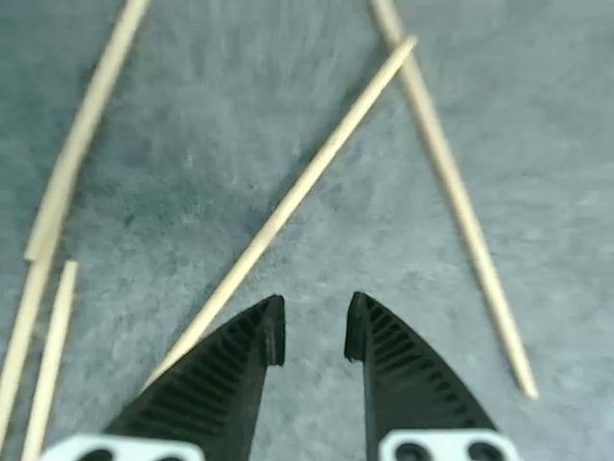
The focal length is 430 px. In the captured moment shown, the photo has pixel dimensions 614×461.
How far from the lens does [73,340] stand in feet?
0.528

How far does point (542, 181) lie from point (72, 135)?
194mm

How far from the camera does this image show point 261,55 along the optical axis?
177 millimetres

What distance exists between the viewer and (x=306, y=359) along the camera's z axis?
0.564 feet

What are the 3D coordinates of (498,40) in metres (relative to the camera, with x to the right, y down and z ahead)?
(0.080, -0.084, 0.192)

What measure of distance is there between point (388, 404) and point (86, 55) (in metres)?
0.167

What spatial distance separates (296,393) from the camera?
0.171 meters

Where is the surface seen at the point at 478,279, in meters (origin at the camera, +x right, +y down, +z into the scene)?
(0.068, 0.021, 0.183)

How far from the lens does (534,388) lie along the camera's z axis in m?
0.185

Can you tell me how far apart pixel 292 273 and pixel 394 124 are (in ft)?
0.249

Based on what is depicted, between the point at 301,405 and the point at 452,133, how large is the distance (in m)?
0.129

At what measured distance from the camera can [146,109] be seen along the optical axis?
170 millimetres

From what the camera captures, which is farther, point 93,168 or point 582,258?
point 582,258

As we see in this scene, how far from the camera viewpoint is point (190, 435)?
7.9 centimetres

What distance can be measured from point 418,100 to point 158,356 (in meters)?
0.148

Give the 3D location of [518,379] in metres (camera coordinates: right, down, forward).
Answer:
(0.085, 0.063, 0.184)

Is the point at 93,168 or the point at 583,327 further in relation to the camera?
the point at 583,327

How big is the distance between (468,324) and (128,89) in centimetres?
16.7

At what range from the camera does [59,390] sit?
0.160m

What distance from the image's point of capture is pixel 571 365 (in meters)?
0.188
